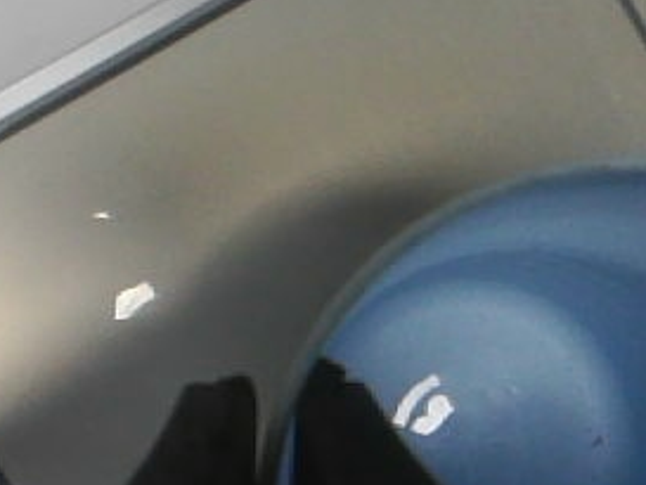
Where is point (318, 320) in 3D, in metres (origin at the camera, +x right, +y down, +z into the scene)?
(-0.001, 0.013, 0.189)

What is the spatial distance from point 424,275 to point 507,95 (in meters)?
0.036

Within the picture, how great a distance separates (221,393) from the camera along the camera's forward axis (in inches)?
4.72

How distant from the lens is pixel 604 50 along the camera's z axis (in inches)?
7.91

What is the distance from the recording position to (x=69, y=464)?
0.604 feet

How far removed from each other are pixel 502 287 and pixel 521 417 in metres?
0.021

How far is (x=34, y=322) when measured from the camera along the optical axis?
0.183 meters

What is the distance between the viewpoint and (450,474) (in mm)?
189

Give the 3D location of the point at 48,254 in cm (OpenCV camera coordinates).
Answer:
(-4.4, 0.2, 18.4)

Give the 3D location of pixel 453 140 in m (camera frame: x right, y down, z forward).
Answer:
(0.022, -0.017, 0.195)

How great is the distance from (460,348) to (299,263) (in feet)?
0.097

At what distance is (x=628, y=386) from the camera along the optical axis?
0.185 metres

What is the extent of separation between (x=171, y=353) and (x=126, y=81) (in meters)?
0.045

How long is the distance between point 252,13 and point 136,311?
53 millimetres

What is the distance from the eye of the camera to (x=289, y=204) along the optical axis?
19.1 cm

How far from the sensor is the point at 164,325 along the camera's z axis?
0.615ft

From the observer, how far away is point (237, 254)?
190 mm
